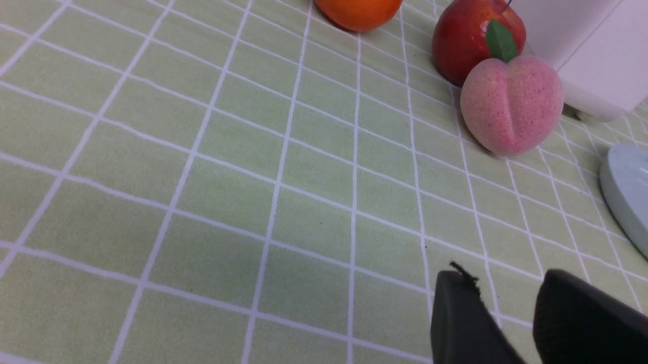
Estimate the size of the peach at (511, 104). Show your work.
Physical size ~ 7.1 cm
Edges: (508, 62), (516, 154)
Apparent size = sqrt((516 - 508)**2 + (154 - 62)**2) = 92 px
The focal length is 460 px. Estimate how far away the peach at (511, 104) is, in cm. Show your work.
Depth = focal length * physical size / apparent size = 460 * 7.1 / 92 = 35.5 cm
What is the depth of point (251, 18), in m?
0.34
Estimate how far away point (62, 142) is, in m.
0.21
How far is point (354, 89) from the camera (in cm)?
35.0
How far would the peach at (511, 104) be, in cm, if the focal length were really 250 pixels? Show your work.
Depth = focal length * physical size / apparent size = 250 * 7.1 / 92 = 19.3 cm
